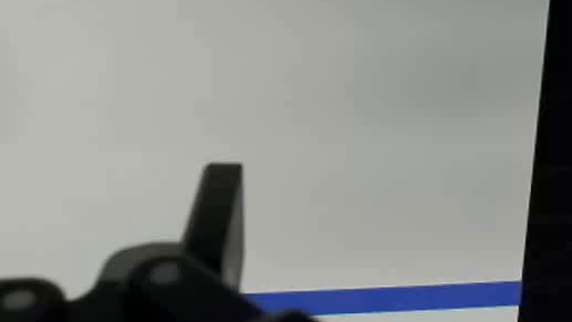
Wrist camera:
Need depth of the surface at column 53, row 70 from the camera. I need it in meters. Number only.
0.531
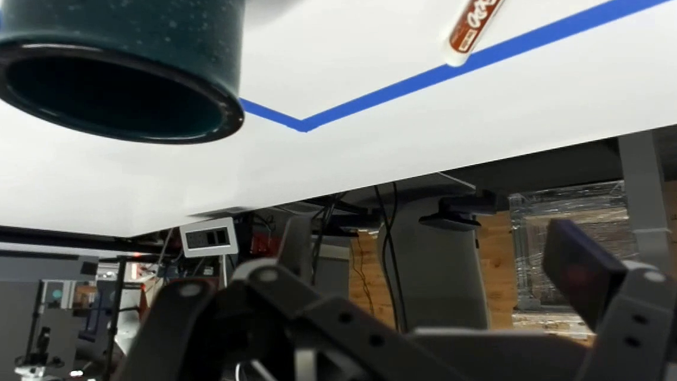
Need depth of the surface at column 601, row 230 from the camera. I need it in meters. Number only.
3.062
